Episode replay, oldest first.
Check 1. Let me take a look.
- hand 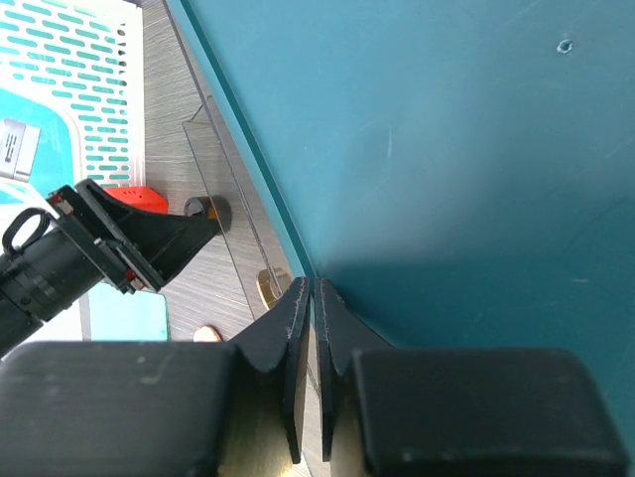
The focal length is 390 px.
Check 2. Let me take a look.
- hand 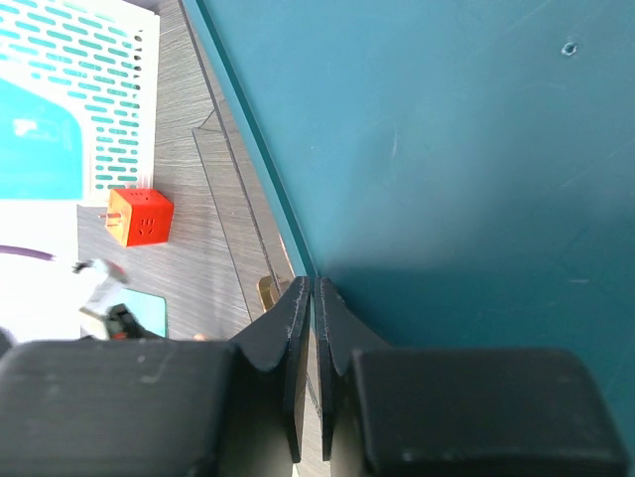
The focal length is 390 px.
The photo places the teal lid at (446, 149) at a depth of 11 cm.
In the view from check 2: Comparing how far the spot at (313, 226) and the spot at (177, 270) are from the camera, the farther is the spot at (177, 270).
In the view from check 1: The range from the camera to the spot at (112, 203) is 28 cm.
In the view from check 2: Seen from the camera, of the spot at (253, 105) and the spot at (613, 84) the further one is the spot at (253, 105).
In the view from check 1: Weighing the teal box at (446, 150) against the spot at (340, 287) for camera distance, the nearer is the teal box at (446, 150).
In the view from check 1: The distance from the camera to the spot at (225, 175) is 40 cm.
